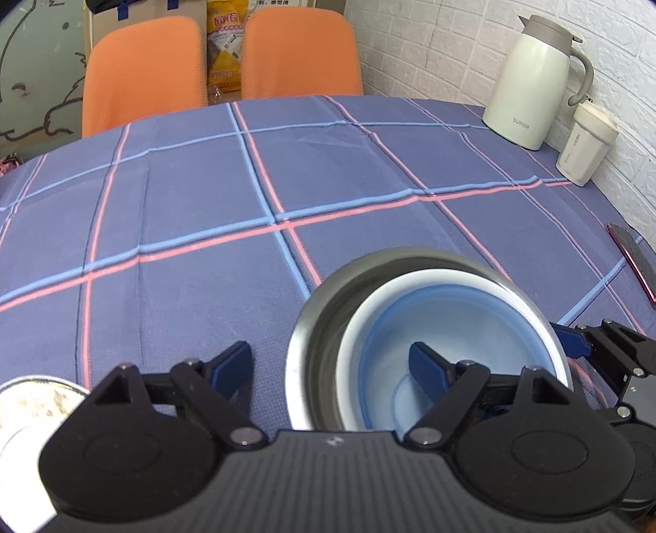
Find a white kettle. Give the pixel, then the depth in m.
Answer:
[529, 82], 0.370 m

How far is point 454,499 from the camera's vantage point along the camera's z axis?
0.041 m

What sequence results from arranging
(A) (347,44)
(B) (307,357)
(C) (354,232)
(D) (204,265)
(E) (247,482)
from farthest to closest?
(A) (347,44), (C) (354,232), (D) (204,265), (B) (307,357), (E) (247,482)

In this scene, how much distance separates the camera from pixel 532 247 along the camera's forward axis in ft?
0.842

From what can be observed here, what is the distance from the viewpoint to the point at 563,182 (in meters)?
0.393

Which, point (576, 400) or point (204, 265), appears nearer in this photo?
point (576, 400)

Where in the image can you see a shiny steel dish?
(29,410)

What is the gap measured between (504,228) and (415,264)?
18.0cm

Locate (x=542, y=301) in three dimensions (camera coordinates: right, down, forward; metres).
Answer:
(0.170, 0.024, 0.213)

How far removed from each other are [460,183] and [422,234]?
0.115 meters

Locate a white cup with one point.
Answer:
[586,144]

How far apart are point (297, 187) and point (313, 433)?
0.738 feet

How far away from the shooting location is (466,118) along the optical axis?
0.478m

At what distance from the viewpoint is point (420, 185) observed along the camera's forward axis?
0.289 m

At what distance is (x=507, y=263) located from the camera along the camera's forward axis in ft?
0.769

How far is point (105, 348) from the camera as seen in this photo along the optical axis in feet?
0.453

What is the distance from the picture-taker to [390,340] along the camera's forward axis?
0.143 metres

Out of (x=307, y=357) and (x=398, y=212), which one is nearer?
(x=307, y=357)

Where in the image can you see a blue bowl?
(472, 320)

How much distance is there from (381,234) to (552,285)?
166 mm

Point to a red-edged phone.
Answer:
[634, 263]

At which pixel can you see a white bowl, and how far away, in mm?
(361, 312), 121 mm

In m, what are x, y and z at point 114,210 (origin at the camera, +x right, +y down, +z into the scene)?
(-0.195, -0.054, 0.210)
